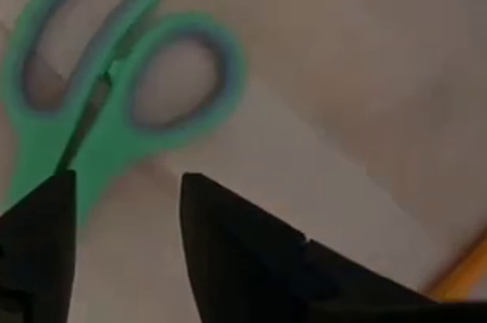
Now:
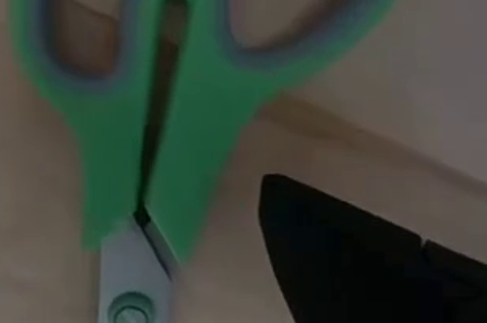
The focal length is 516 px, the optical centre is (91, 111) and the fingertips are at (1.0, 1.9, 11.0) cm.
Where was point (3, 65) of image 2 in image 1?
out of view
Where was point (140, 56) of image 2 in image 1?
[75, 108]
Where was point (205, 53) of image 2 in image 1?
[114, 118]
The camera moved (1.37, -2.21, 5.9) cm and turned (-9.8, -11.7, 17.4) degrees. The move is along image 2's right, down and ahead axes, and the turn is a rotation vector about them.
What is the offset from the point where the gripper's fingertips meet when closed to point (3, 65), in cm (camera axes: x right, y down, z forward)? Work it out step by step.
Match in image 1: out of view, so can't triangulate
Estimated depth ≈ 11.6 cm
Right of the camera = (x − centre x) × depth ÷ focal length = (3 − 91) × 11.6 ÷ 516 = -2.0 cm
Down from the camera = (y − centre y) × depth ÷ focal length = (65 − 111) × 11.6 ÷ 516 = -1.0 cm
Offset = (right, down, depth) − fingertips = (-2.0, -1.0, 11.6) − (1.0, 1.9, 11.0) = (-3.0, -2.9, 0.6) cm
If I closed now, would that point be between the fingertips? no
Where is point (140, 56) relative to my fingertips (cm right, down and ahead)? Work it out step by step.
Match in image 1: (75, 108)
Lens distortion: small
Corrected for the turn = (75, 108) rotated by (9.8, 11.7, -17.4) degrees = (167, 8)
Shift in y = 8 − 56 = -48 px
Pixels from centre = 8 − 111 = -103 px
Depth = (focal length × move down − pixels from centre × move ahead) ÷ shift = (516 × (-2.21) − (-103) × 5.9) ÷ (-48) = (-1140.36 − (-607.7)) ÷ (-48) = -532.66 ÷ (-48) = 11.1 cm
Right of the camera = (x − centre x) × depth ÷ focal length = (140 − 91) × 11.1 ÷ 516 = 1.1 cm
Down from the camera = (y − centre y) × depth ÷ focal length = (56 − 111) × 11.1 ÷ 516 = -1.2 cm
Offset = (right, down, depth) − fingertips = (1.1, -1.2, 11.1) − (1.0, 1.9, 11.0) = (0.1, -3.1, 0.1) cm
If I closed now, would that point be between the fingertips? no
